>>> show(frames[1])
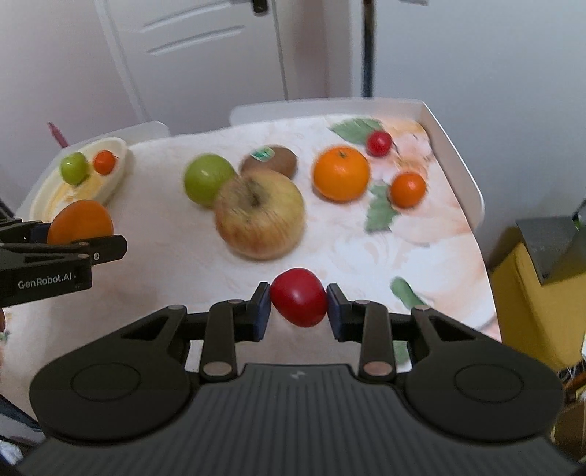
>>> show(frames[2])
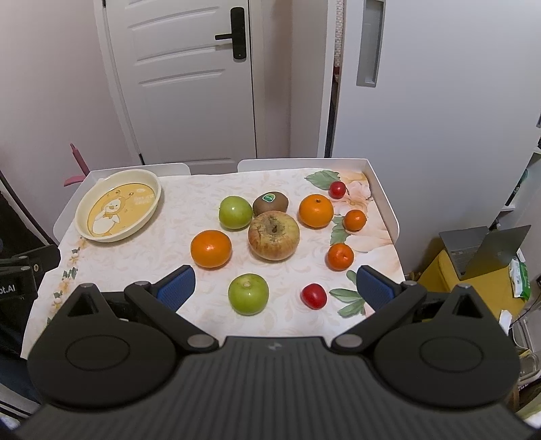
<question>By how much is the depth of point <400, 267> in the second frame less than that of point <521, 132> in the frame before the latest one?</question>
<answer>5.6 centimetres.</answer>
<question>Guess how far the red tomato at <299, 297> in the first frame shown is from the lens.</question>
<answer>13.2 centimetres.</answer>
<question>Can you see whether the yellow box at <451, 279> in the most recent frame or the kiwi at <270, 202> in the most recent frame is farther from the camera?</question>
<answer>The yellow box.</answer>
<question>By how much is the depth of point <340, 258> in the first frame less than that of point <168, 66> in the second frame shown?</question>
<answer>85.7 centimetres.</answer>
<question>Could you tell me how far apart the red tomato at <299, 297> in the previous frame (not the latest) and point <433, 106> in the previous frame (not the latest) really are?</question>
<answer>43.3 centimetres.</answer>
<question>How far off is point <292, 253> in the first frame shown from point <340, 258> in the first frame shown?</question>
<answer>4.1 centimetres.</answer>
